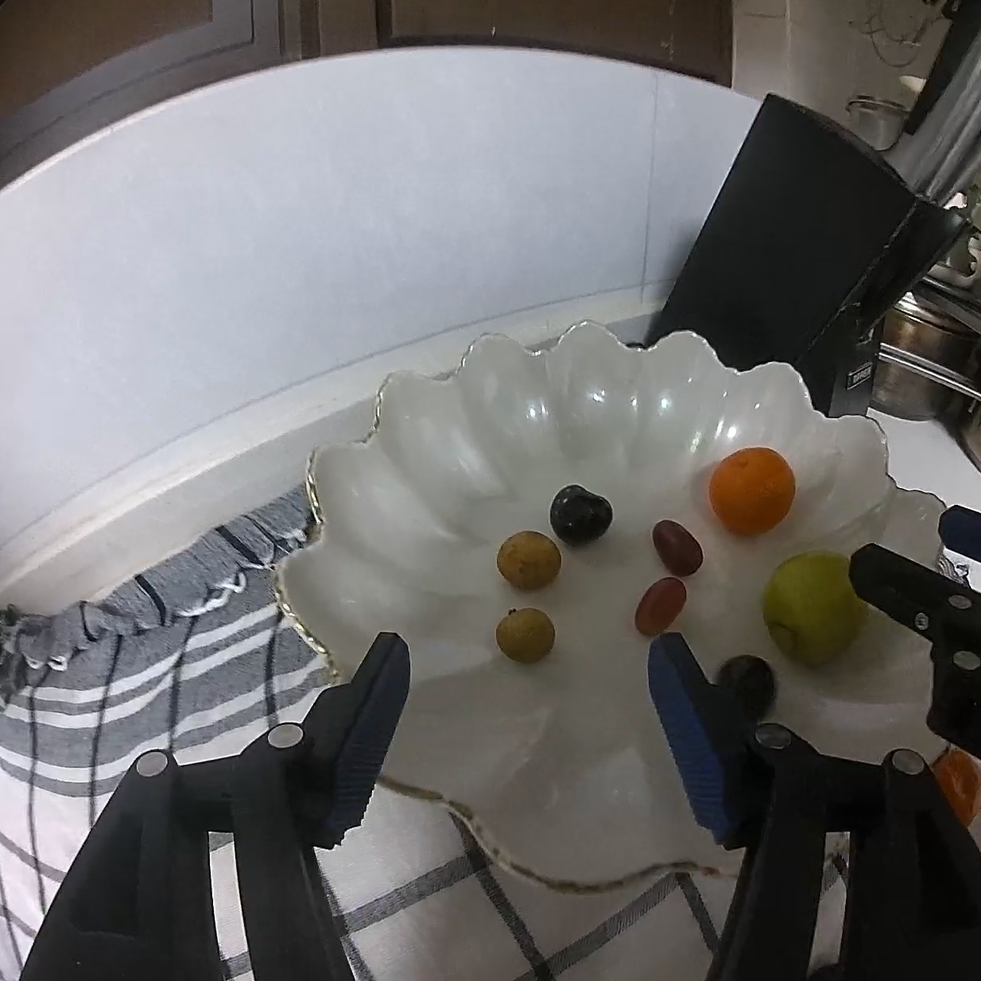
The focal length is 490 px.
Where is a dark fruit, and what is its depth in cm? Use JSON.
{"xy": [580, 516], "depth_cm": 22.9}
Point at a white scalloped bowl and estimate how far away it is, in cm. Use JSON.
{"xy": [549, 756], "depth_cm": 16.4}
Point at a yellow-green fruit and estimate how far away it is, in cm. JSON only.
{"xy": [814, 613], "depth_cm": 16.5}
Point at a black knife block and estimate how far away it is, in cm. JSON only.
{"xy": [814, 236], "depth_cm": 20.1}
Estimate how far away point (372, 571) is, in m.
0.197
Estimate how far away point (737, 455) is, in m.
0.234
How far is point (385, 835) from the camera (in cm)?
15.2
